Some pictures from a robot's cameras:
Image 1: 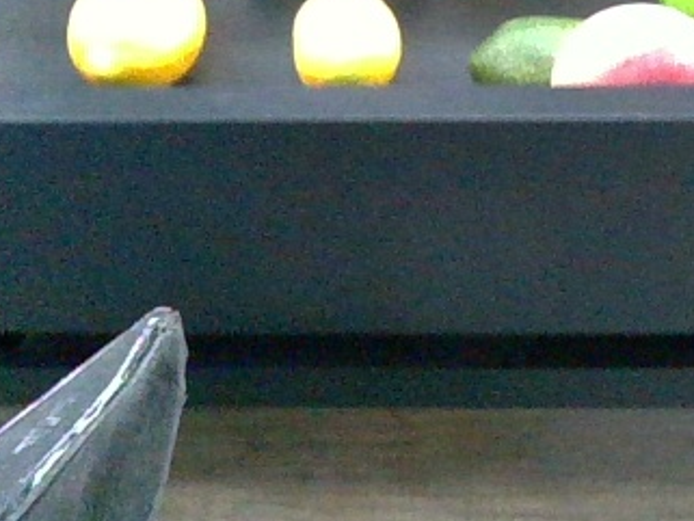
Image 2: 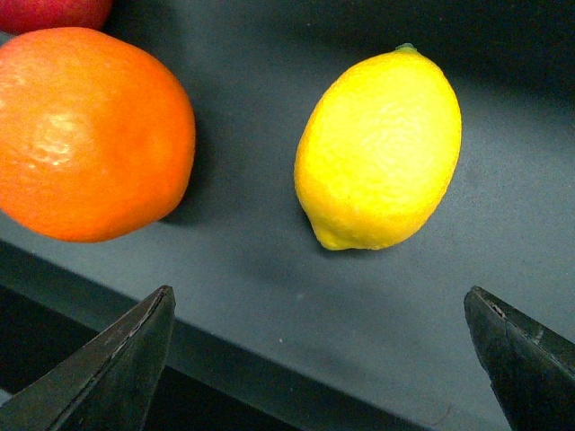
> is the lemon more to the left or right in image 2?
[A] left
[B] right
B
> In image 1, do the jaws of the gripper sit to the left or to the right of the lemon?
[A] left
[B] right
B
